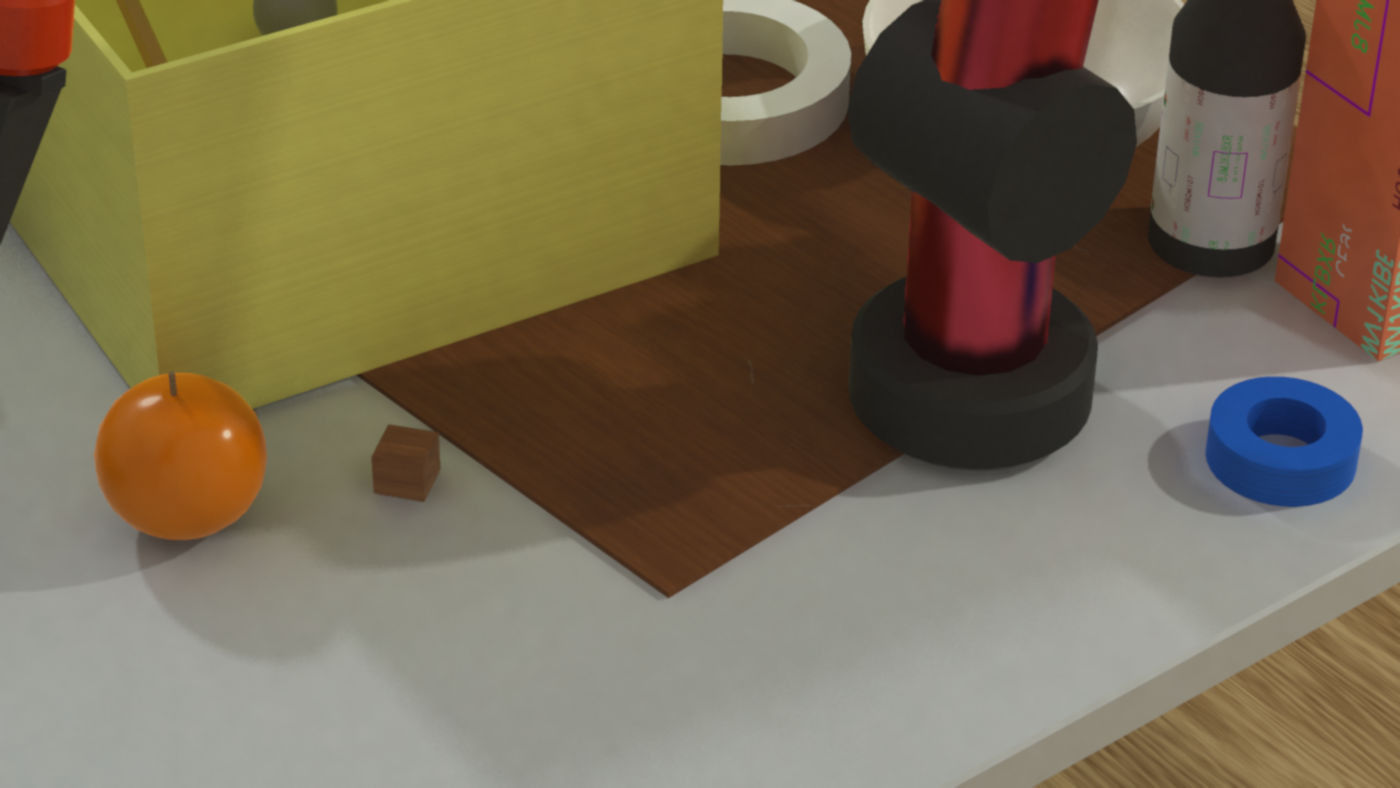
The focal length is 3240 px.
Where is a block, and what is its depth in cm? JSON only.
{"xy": [406, 463], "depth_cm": 127.4}
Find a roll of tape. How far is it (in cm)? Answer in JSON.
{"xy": [1278, 464], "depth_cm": 128.0}
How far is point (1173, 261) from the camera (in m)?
1.413
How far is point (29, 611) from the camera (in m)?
1.231
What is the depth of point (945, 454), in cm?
129.3
